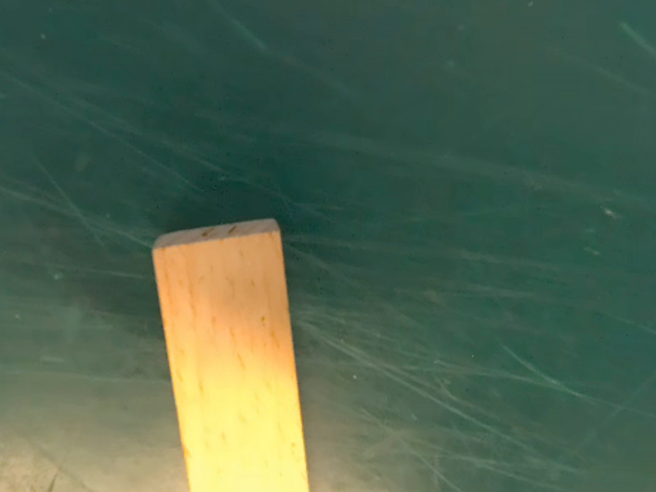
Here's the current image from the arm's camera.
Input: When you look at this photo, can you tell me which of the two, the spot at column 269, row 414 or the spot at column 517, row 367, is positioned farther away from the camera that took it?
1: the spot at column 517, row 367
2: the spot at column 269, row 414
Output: 1
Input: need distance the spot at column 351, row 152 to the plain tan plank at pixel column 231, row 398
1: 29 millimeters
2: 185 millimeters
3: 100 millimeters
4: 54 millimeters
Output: 4
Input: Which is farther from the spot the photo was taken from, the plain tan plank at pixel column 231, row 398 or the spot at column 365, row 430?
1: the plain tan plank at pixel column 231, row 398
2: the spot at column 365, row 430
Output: 2
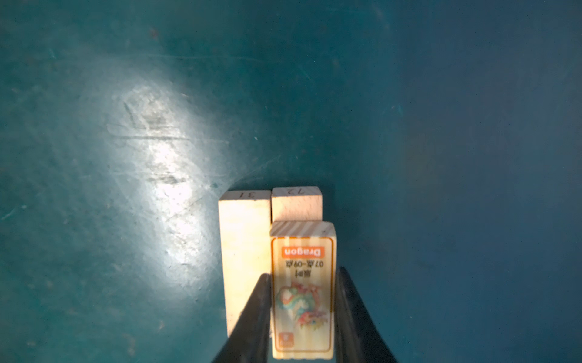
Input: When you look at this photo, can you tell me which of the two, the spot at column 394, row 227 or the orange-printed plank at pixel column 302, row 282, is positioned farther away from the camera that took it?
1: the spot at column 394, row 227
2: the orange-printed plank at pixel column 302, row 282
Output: 1
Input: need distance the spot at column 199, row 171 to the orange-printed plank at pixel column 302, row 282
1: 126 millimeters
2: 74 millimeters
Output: 2
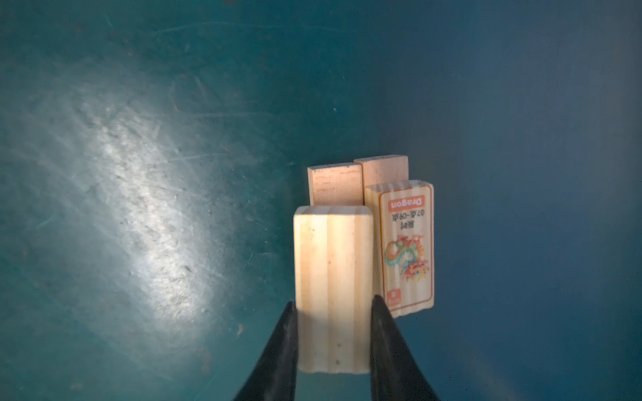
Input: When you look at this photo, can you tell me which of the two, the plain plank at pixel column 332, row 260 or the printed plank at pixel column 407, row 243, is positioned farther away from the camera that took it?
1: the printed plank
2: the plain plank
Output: 1
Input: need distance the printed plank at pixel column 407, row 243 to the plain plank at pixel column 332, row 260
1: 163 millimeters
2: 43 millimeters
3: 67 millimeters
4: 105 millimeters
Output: 2
